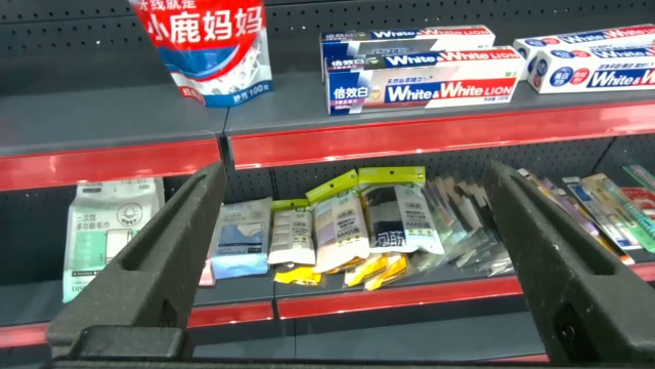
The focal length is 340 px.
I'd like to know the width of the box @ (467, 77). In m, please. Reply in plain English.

The true width of the box @ (467, 77) is 0.063 m.

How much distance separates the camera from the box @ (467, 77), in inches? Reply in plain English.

Seen from the camera, the box @ (467, 77) lies at a depth of 15.0 in.

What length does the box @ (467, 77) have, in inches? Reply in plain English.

The longest measurement of the box @ (467, 77) is around 8.7 in.

